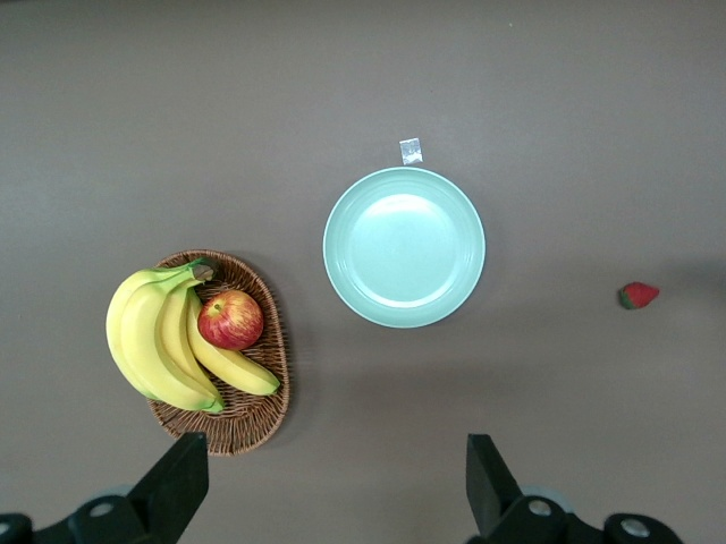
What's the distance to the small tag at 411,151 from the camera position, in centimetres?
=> 54.5 cm
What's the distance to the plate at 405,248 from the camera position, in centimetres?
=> 55.5 cm
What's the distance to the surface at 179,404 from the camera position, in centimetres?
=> 51.9 cm
